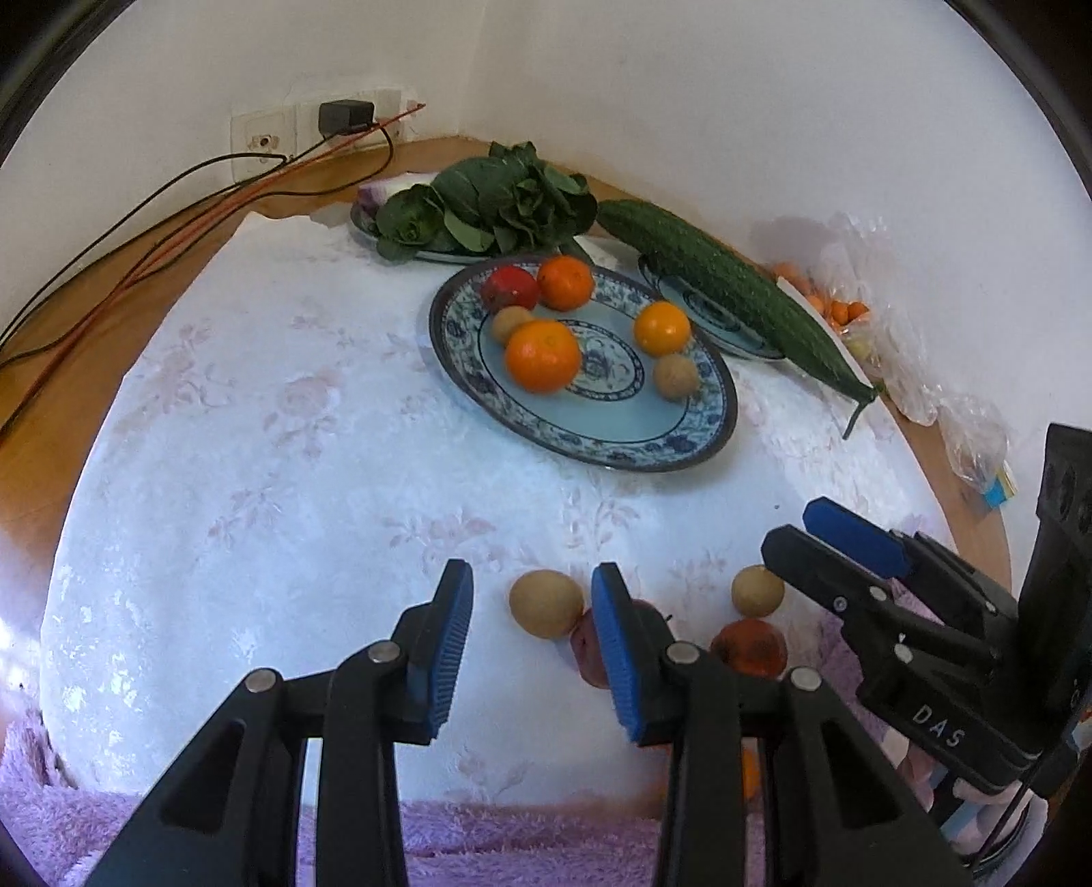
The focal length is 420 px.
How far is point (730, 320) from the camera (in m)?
0.31
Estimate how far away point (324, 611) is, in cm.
12.4
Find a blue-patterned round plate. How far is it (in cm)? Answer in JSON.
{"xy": [725, 321], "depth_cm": 30.7}
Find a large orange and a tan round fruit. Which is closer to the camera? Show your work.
Large orange: at (544, 349), depth ~ 18.0 cm
Tan round fruit: at (544, 598), depth ~ 12.8 cm
Comparison: 12.8 < 18.0
Closer: tan round fruit
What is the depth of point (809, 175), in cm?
35.0
